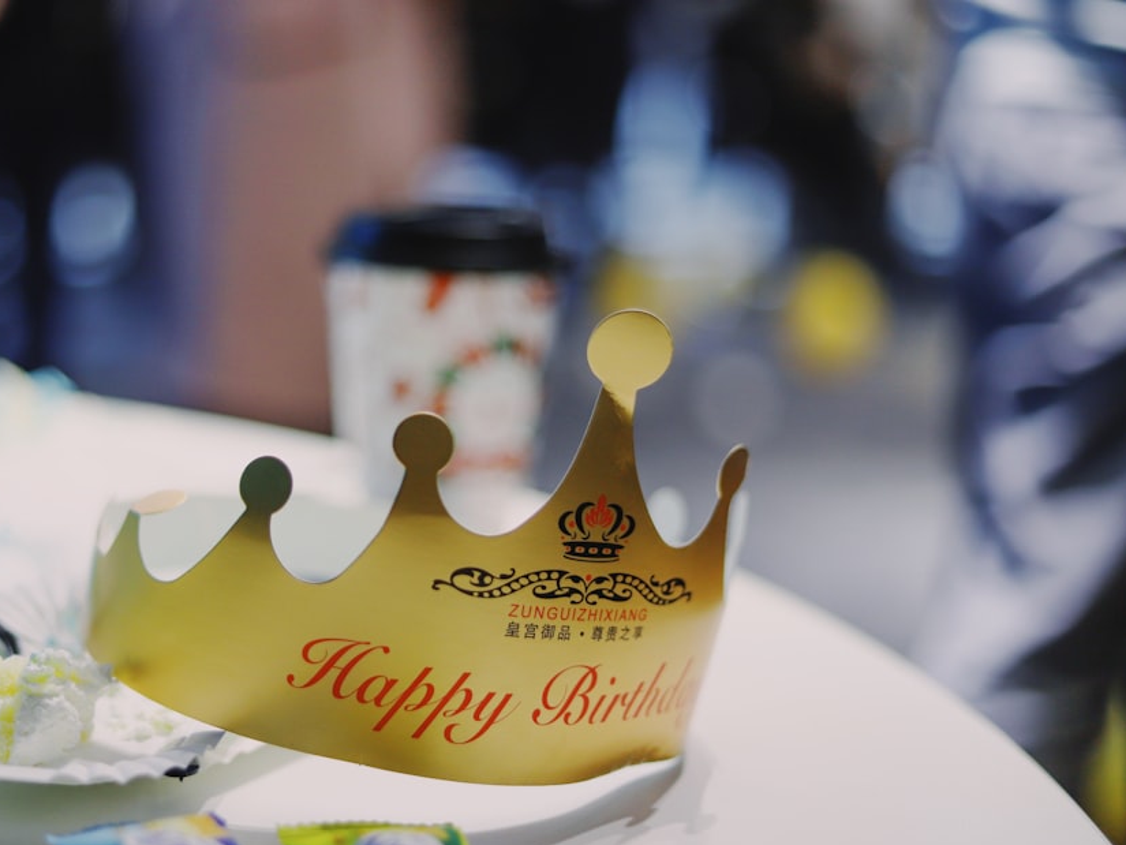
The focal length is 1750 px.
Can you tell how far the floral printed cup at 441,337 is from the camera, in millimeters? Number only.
753
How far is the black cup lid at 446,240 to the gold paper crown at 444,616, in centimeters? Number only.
29.8
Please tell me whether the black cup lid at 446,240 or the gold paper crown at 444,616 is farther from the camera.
black cup lid
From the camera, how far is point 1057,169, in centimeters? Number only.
83.8
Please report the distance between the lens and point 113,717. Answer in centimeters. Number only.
51.2
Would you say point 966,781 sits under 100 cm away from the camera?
Yes
